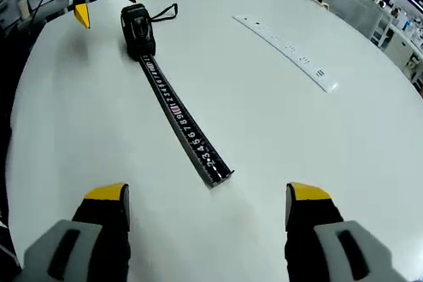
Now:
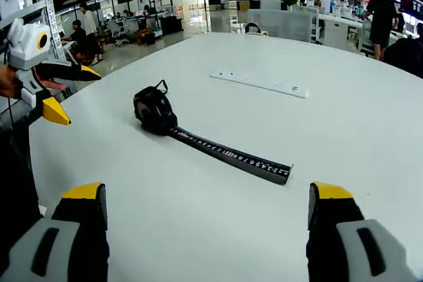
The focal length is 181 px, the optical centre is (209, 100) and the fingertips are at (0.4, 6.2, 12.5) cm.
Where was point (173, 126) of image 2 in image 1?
[148, 53]
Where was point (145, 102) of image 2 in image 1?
[124, 18]
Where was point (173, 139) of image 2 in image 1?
[139, 67]
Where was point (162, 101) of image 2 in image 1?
[138, 20]
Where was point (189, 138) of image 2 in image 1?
[153, 72]
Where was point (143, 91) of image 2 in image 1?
[129, 7]
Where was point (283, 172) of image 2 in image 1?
[218, 172]
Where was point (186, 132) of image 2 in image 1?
[156, 65]
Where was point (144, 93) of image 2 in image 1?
[128, 9]
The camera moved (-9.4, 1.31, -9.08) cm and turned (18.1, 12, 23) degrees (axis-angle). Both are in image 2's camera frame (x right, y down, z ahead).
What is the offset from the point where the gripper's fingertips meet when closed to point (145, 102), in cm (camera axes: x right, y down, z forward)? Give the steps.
Match in image 1: (124, 18)
Lens distortion: too large to triangulate
Depth by eye ≈ 32.5 cm
Right of the camera ≈ -11.9 cm
Down from the camera ≈ 0.4 cm
From the fingertips = (right, down, depth) − fingertips = (-11.9, 0.4, 32.5) − (0.4, 6.2, 12.5) = (-12.3, -5.8, 20.0) cm
Between the fingers? no
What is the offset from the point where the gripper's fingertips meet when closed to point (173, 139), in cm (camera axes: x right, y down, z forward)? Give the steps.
Match in image 1: (139, 67)
Lens distortion: small
Without the rotation = (139, 67) rotated by (-18.1, -12, -23) degrees = (93, 165)
Shift in x = 93 − 173 = -80 px
Pixels from centre = 93 − 209 = -116 px
Depth = (focal length × move right − pixels from centre × move ahead) / shift = (181 × (-9.4) − (-116) × (-9.08)) / (-80) = (-1701.4 − 1053.28) / (-80) = -2754.68 / (-80) = 34.4 cm
Right of the camera ≈ -7.1 cm
Down from the camera ≈ 7.6 cm
From the fingertips = (right, down, depth) − fingertips = (-7.1, 7.6, 34.4) − (0.4, 6.2, 12.5) = (-7.5, 1.4, 21.9) cm
Between the fingers? no
